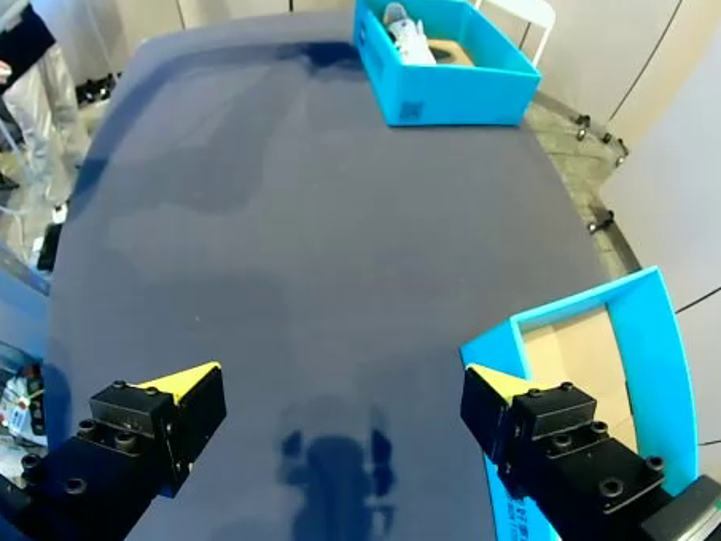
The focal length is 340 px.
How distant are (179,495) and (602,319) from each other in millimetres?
687

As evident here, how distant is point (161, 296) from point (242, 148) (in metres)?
0.289

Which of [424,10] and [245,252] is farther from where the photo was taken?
[424,10]

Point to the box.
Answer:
[610, 382]

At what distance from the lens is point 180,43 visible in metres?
0.685

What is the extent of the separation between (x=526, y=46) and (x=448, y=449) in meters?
2.253

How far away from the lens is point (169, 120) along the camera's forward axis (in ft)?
1.819

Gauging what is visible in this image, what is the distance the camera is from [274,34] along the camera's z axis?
71.0cm

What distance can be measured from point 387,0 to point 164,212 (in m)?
0.702

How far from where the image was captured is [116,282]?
41.6 centimetres

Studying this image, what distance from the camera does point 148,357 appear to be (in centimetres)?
38.2

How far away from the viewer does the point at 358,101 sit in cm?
60.6

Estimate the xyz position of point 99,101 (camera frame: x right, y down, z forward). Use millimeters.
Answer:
(-1873, -1191, 1628)

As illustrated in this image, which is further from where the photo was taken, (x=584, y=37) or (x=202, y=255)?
(x=584, y=37)

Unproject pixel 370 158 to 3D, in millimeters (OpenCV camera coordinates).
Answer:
(17, -189, 546)

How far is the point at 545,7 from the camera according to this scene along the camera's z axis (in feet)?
3.846

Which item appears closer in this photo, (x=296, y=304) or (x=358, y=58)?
(x=296, y=304)

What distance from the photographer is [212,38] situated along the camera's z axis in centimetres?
69.6
